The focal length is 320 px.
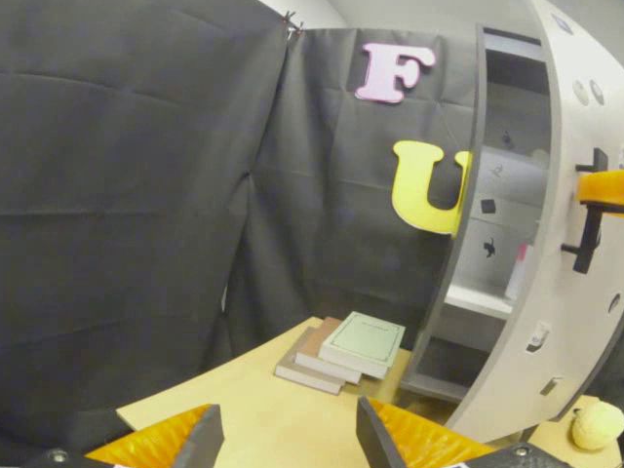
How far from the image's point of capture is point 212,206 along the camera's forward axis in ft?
3.445

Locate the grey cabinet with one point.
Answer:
(482, 190)

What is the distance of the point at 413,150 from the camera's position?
1005 mm

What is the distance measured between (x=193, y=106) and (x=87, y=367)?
1.060 metres

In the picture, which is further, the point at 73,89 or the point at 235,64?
the point at 235,64

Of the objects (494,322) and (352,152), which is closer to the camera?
(494,322)

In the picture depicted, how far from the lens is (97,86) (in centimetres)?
63.2

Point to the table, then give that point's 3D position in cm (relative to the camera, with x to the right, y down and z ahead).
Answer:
(262,424), at (-9.5, 44.4, 52.3)

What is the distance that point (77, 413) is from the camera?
0.686 m

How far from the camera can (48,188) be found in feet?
1.949

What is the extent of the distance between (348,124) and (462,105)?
441mm

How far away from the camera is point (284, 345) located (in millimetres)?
887

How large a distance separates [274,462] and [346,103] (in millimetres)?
1258

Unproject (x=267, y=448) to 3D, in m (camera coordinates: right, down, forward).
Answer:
(-0.076, 0.459, 0.454)

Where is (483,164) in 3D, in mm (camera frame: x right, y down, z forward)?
(475, -224, 750)

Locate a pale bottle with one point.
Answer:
[520,272]

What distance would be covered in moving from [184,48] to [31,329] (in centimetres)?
112.7

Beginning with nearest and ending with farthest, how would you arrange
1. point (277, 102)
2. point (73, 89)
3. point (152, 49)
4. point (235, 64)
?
point (73, 89), point (152, 49), point (235, 64), point (277, 102)

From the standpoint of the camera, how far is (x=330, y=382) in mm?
676

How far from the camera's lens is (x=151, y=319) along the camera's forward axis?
925 mm
